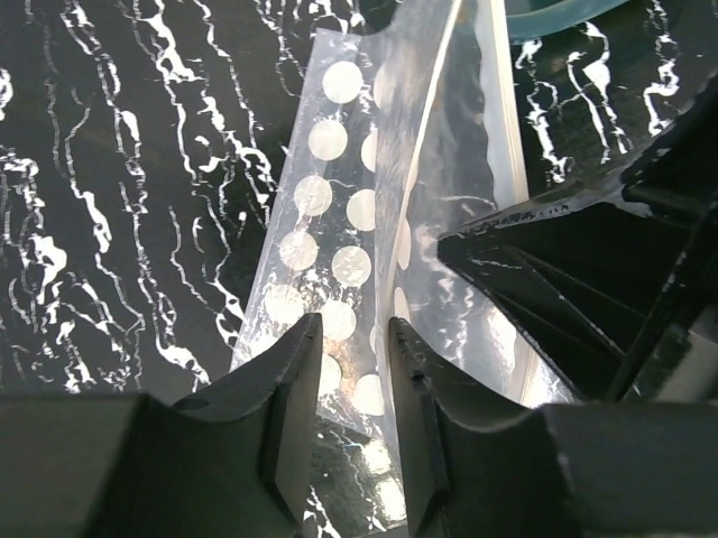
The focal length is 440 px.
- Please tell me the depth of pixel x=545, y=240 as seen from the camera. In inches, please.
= 4.6
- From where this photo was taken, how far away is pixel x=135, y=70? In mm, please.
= 347
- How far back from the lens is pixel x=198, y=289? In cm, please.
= 34.1
